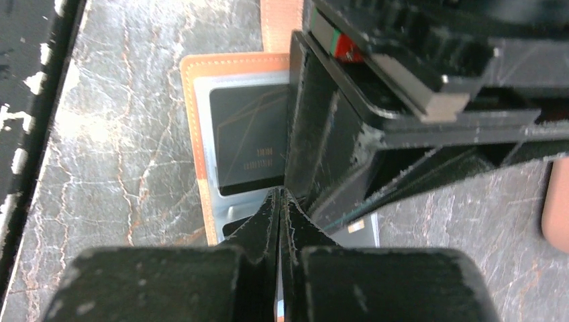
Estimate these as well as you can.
The depth gap between point [79, 154] and the farther point [530, 192] is 4.7 inches.
In this image, the depth of point [323, 149] is roughly 3.8 inches.
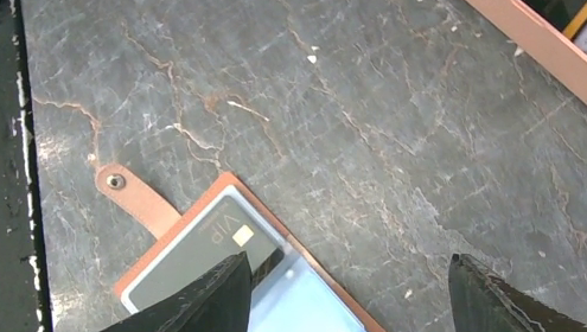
The depth gap between point [236, 281] and the farther point [453, 147] is 6.4 inches.
In this image, the depth of point [209, 84] is roughly 14.2 inches.
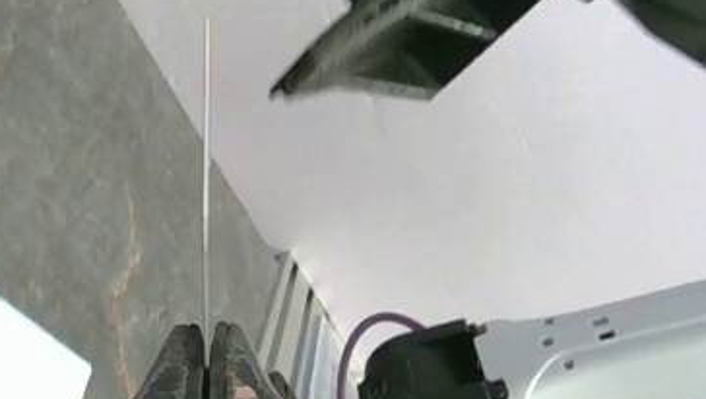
In this image, the depth of point [383, 357] is roughly 19.3 inches.
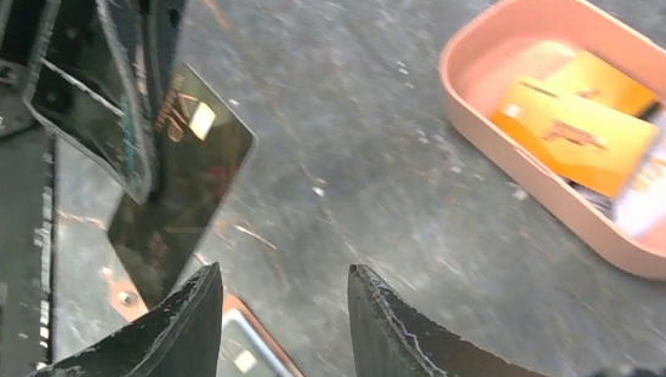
In this image, the depth of point [576, 321] is roughly 11.6 inches.
